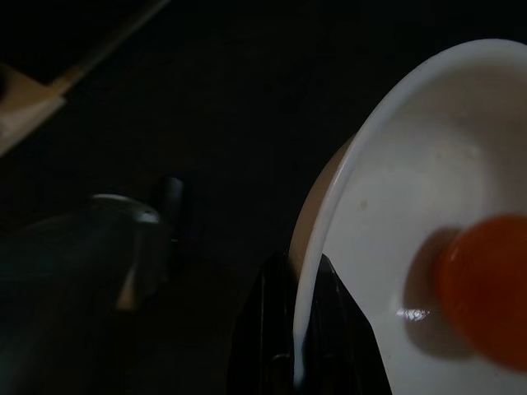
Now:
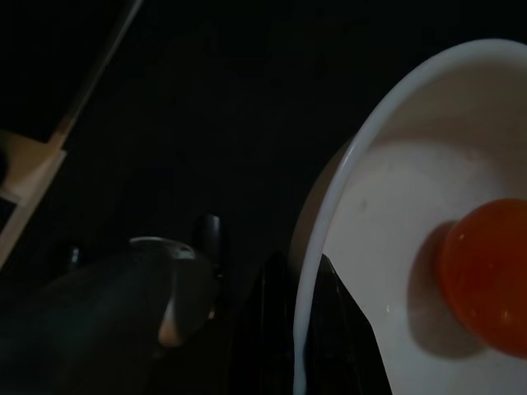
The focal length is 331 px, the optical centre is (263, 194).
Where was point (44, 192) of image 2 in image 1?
[29, 131]
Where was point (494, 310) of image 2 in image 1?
on the gripper
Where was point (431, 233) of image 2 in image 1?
moved
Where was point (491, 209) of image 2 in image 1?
moved
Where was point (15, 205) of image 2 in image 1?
out of view
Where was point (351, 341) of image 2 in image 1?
on the gripper
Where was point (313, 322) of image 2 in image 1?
on the gripper
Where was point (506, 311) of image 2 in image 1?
on the gripper
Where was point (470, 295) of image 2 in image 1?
on the gripper
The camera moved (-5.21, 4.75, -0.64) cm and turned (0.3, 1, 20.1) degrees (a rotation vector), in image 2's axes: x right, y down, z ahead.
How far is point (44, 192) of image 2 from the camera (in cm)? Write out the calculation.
Same point in image 1: (29, 131)
Lens distortion: small
Corrected for the turn = (29, 131) rotated by (-0.3, -1, -20.1) degrees = (13, 218)
Disparity in x = 13 - 44 = -31 px
Pixels from centre = 13 - 263 = -250 px
Depth = (focal length × move right - pixels from centre × move ahead) / disparity = (331 × (-5.21) - (-250) × (-0.64)) / (-31) = (-1724.51 - 160) / (-31) = -1884.51 / (-31) = 60.8 cm
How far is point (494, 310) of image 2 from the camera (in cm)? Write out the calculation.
Same point in image 1: it moves with the camera, so can't triangulate
Depth by eye ≈ 10.7 cm
